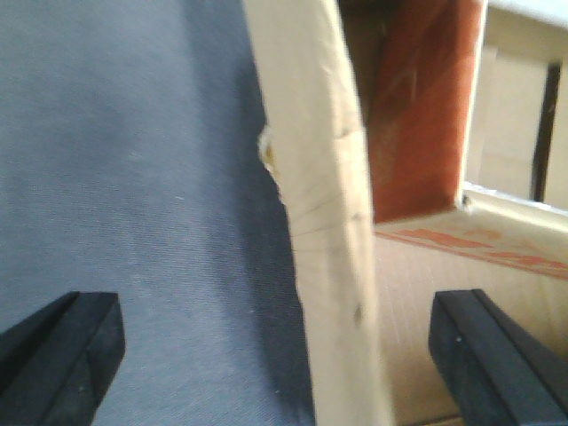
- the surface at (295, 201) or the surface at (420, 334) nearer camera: the surface at (295, 201)
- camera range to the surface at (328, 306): 14.5 cm
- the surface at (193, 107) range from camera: 31.6 cm
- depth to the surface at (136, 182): 30.1 cm
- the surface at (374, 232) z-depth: 28.0 cm
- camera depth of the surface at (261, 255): 30.7 cm
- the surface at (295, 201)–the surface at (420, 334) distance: 18.8 cm
